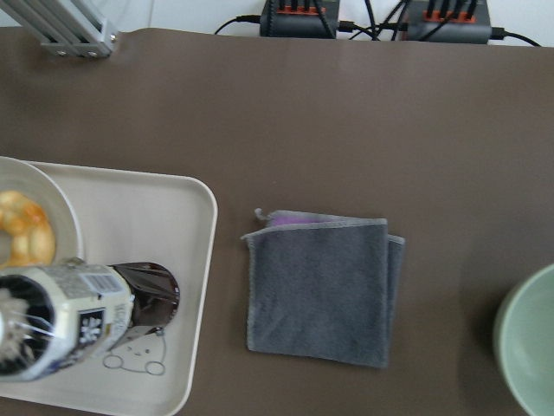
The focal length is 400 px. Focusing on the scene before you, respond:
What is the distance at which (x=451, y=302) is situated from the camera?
0.35 meters

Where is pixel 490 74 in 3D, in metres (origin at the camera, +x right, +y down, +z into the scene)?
(0.198, -0.123, 0.373)

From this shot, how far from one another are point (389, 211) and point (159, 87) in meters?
0.26

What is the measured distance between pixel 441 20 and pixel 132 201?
1.223 ft

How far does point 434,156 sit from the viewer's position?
0.37m

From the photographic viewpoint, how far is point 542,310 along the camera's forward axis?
0.33m

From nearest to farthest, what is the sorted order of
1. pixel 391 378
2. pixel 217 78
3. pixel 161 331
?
pixel 391 378 → pixel 161 331 → pixel 217 78

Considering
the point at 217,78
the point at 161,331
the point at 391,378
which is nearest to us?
the point at 391,378

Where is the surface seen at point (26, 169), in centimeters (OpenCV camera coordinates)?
(-23.7, -3.5, 37.6)

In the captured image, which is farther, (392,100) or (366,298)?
(392,100)

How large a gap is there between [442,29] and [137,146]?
0.34 metres

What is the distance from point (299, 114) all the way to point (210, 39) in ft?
0.40

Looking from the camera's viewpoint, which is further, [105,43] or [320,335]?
[105,43]

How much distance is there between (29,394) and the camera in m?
0.37

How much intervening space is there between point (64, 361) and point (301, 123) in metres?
0.27

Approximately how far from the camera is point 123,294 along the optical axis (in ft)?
0.87

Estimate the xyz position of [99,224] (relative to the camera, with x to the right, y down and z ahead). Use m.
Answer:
(-0.173, 0.018, 0.387)

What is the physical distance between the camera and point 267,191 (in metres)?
0.38

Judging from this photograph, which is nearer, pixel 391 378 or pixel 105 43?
pixel 391 378

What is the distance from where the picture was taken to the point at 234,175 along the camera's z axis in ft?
1.26

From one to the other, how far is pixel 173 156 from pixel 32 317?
8.60 inches

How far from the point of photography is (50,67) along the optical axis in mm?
416

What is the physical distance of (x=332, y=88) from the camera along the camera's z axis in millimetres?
386
